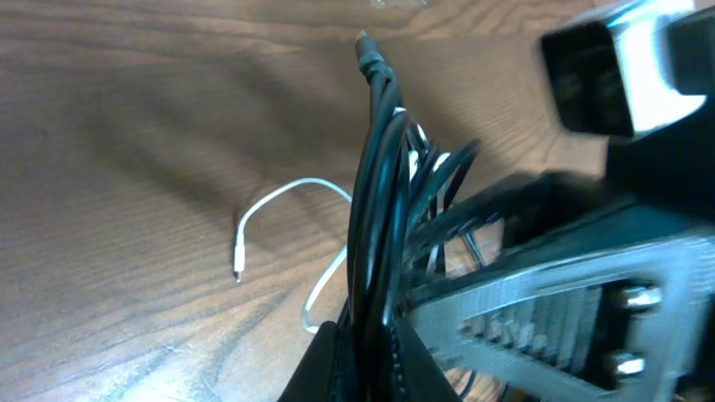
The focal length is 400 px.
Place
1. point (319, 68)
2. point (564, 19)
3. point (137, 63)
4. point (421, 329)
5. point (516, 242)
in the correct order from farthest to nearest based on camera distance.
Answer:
point (564, 19) > point (319, 68) > point (137, 63) > point (516, 242) > point (421, 329)

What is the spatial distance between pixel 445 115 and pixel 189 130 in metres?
0.260

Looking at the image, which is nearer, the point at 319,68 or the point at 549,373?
the point at 549,373

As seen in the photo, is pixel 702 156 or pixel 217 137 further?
pixel 217 137

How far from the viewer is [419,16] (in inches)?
17.00

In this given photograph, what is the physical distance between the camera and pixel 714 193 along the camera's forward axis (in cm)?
11.8

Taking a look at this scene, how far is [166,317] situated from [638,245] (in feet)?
0.808

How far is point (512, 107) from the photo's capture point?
49.0cm

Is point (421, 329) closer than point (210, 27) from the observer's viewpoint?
Yes

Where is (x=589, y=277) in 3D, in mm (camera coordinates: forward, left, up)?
(104, -62, -21)

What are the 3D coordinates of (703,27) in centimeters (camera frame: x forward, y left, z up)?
(10.8, -9.7, 4.9)

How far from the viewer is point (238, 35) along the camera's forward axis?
0.309 m

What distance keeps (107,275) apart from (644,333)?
10.18 inches

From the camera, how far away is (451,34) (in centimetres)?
45.5

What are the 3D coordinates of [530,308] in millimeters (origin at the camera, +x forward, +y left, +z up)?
(110, -49, -30)

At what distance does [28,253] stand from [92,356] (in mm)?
67

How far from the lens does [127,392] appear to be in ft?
0.741

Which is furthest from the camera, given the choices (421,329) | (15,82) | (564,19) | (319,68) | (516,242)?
(564,19)

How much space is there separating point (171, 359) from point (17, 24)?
22.0 centimetres

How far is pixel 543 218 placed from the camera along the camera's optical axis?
0.157 metres

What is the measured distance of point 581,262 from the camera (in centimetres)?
10.3

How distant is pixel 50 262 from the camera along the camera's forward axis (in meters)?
0.219

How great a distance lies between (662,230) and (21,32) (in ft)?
1.075
